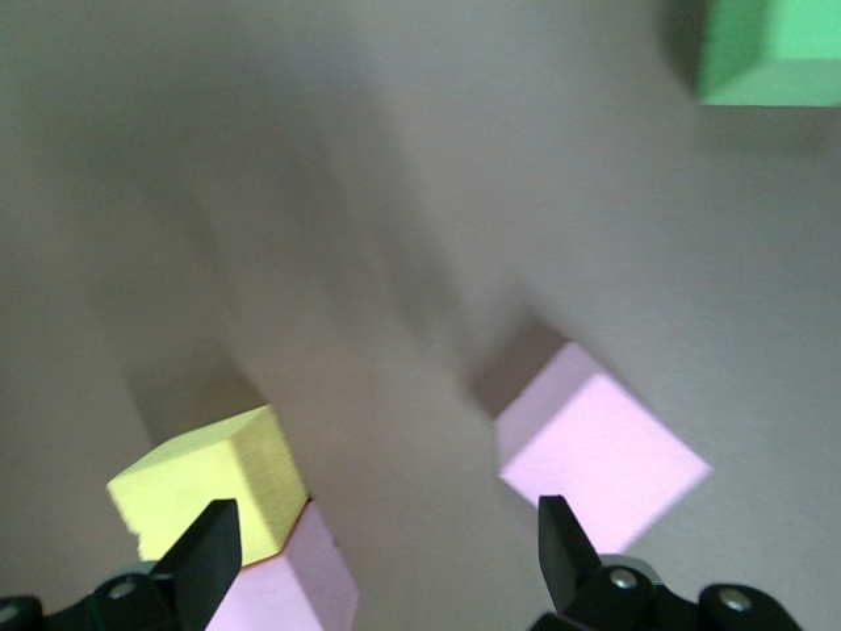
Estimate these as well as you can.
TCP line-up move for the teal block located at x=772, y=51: right: 14.2 cm, then up: 15.5 cm
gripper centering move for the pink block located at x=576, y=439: right: 7.3 cm, then up: 0.5 cm
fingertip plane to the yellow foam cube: 6.3 cm
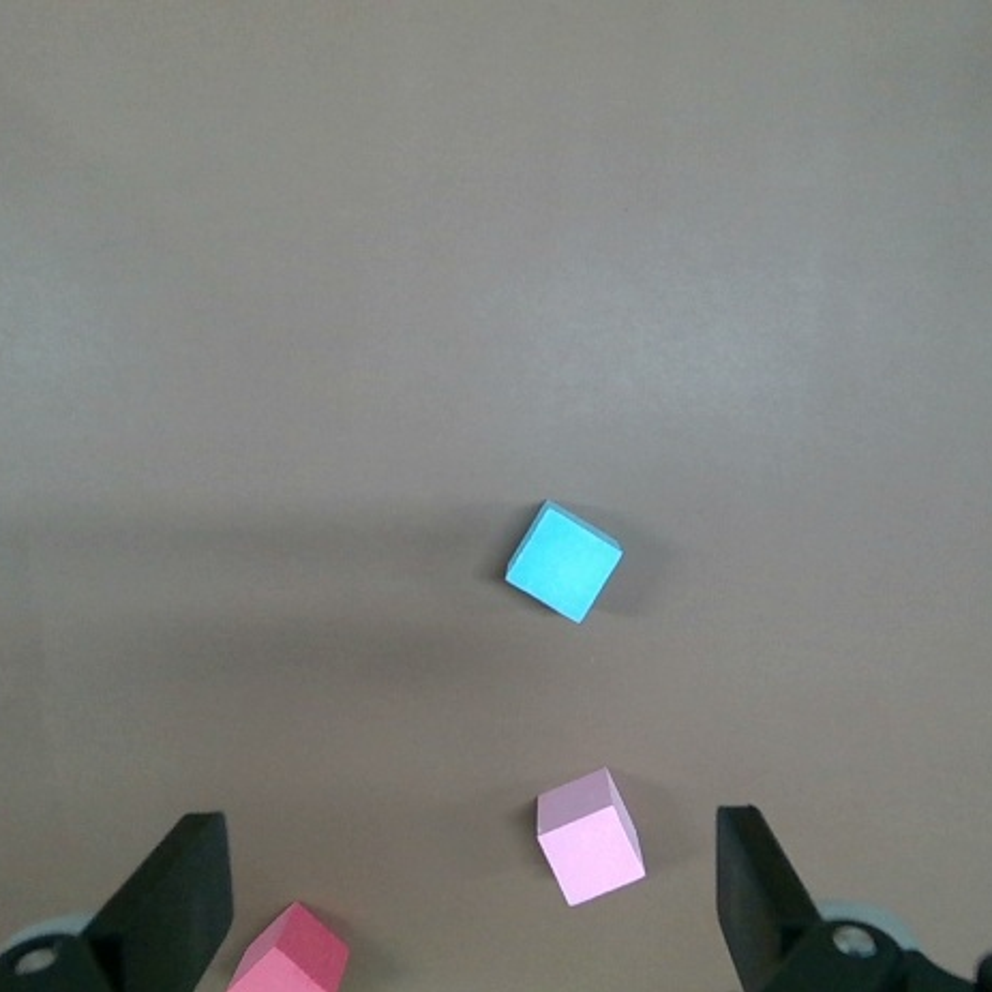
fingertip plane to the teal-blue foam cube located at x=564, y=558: 40.5 cm
